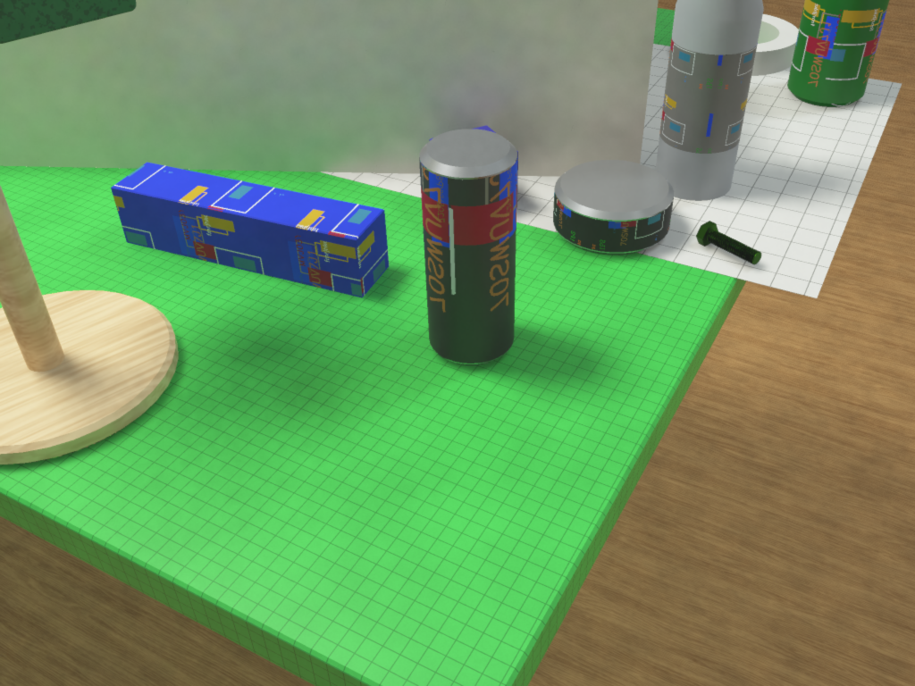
What depth would a depth sensor at the camera report for the can seen at (612, 206)? Reply in plain English.
The can seen at (612, 206) is at a depth of 63.0 cm.
What's the distance to the box seen at (255, 228) from the camera position? Reply in plain English.
From the viewpoint of this photo, the box seen at (255, 228) is 61.3 cm away.
Calculate the distance from the box seen at (255, 228) to the can seen at (612, 206). Reply in plain English.
The real-world distance between the box seen at (255, 228) and the can seen at (612, 206) is approximately 24.4 cm.
